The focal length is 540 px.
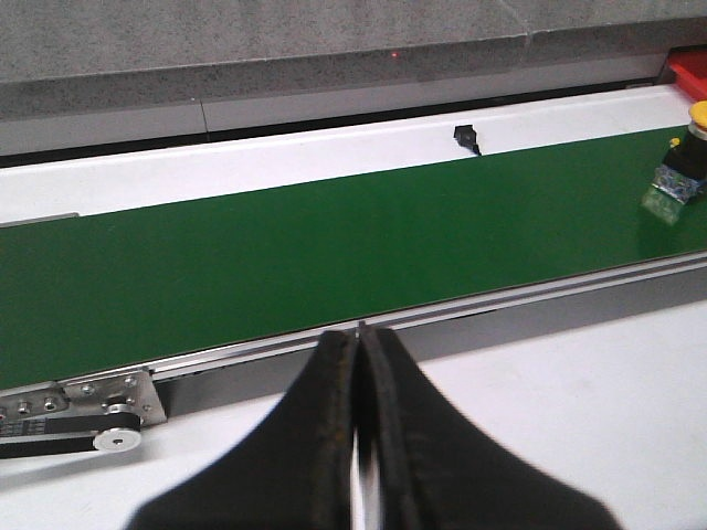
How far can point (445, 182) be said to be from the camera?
46.5cm

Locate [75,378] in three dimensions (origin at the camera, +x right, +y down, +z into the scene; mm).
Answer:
(-169, 83, 331)

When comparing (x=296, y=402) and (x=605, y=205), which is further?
(x=605, y=205)

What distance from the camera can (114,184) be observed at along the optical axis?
0.565m

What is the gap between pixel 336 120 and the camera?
2.126 feet

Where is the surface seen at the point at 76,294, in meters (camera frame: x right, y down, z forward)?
(-0.191, 0.037, 0.376)

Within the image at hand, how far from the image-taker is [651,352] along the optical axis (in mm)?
430

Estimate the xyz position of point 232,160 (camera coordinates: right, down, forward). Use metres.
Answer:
(-0.134, -0.088, 0.597)

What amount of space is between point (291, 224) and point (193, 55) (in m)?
0.249

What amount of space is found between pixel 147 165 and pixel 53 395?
1.039 feet

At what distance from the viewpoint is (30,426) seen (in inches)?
12.61

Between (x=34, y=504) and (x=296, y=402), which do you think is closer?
(x=296, y=402)

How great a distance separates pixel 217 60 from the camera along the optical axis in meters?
0.554

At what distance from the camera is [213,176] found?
0.579 m

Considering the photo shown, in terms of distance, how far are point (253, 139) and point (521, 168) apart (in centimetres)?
30.7

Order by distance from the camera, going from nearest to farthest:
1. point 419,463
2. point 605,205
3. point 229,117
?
point 419,463 → point 605,205 → point 229,117

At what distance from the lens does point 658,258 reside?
0.405 metres

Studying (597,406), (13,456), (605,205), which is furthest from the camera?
(605,205)

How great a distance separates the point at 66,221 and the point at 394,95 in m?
0.383

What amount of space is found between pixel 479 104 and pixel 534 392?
1.300 ft

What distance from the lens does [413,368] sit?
0.320 feet

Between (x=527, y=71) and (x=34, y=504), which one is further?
(x=527, y=71)

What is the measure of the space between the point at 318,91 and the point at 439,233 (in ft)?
0.881
